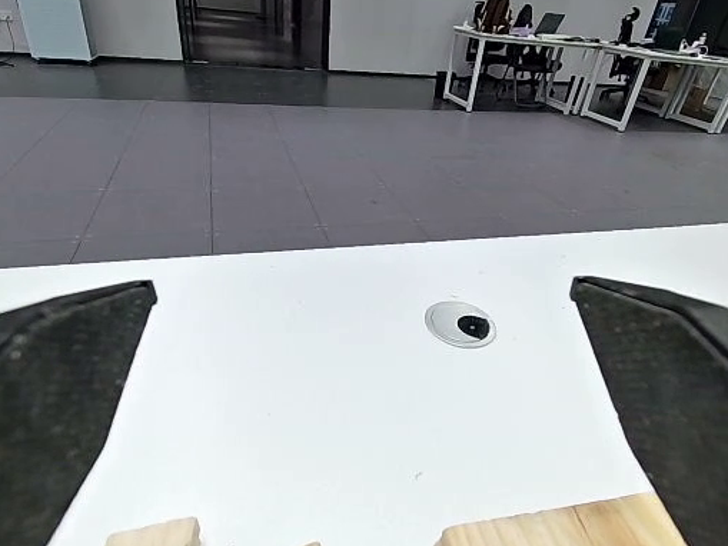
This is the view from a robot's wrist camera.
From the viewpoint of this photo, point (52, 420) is 6.9 centimeters away.
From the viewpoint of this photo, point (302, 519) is 21.9 centimeters away.
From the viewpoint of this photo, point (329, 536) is 21.2 centimeters away.
